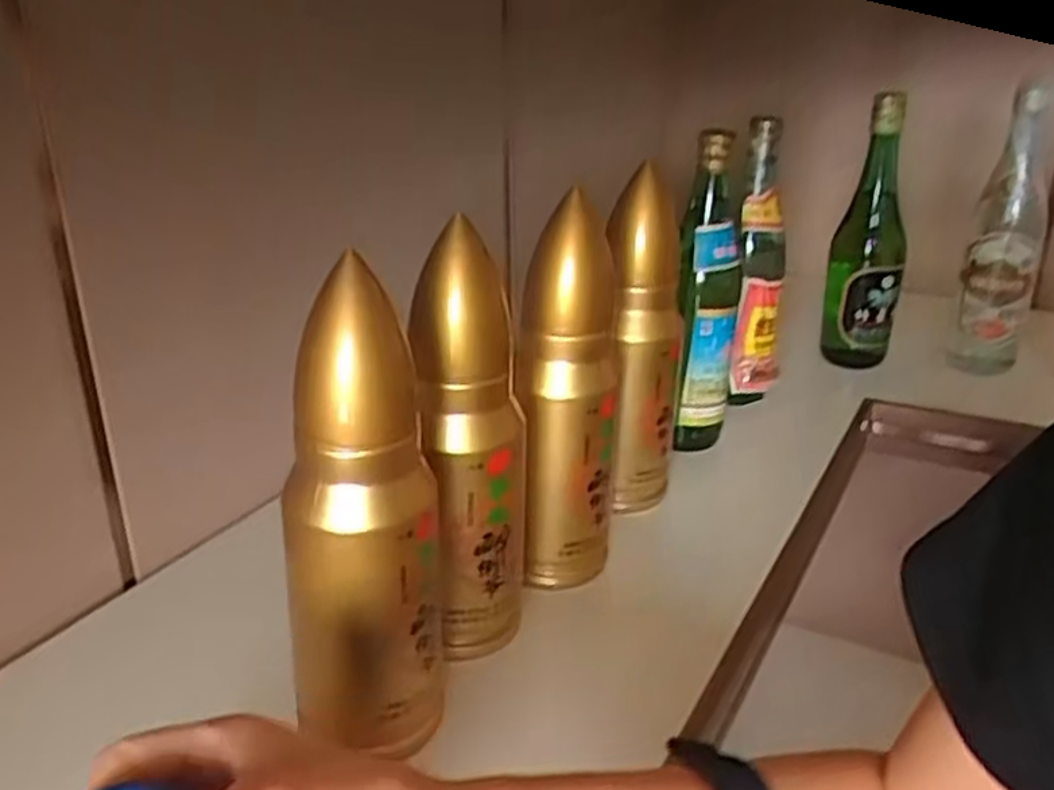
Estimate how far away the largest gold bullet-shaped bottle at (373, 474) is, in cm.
43.3
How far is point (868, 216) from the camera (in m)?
0.891
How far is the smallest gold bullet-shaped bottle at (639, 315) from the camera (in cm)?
65.2
